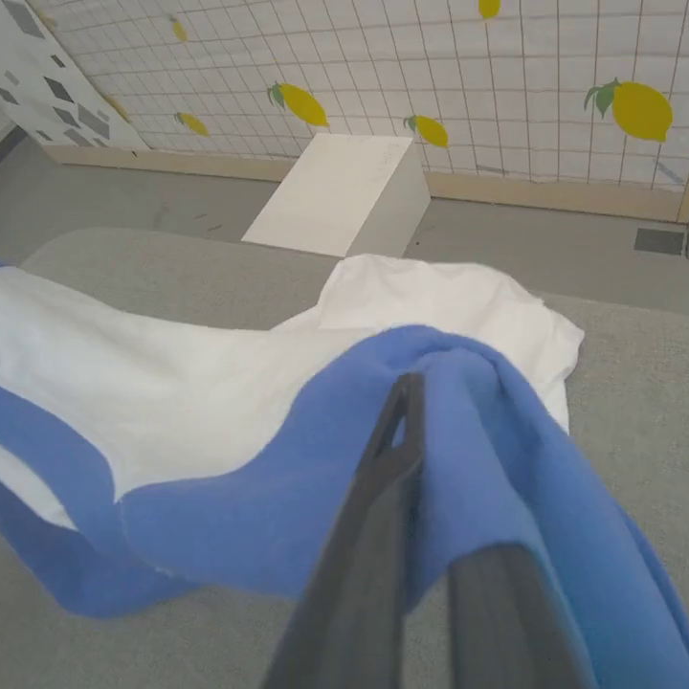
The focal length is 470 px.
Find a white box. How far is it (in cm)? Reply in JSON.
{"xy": [344, 209], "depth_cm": 80.9}
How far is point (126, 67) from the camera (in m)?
0.99
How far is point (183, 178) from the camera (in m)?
1.27
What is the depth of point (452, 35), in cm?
67.3
